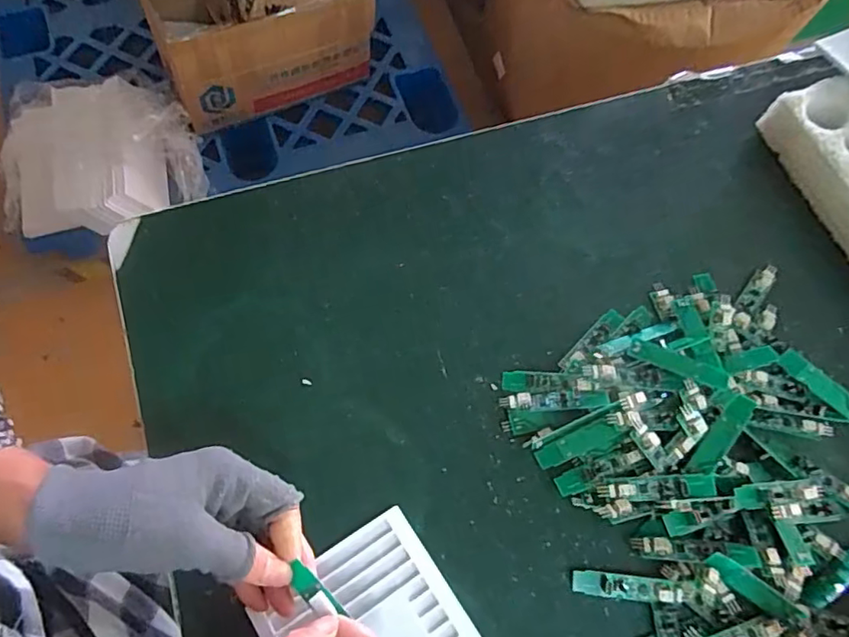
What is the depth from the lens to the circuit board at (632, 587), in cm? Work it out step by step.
Edges: (569, 582), (693, 595)
Physical span parallel to the image plane ≈ 7.4 cm
Span in the image = √((693 - 569)² + (595 - 582)²) = 125 px
Focal length ≈ 560 px
Depth = focal length · physical span / span in the image = 560 · 7.4 / 125 = 33.2 cm
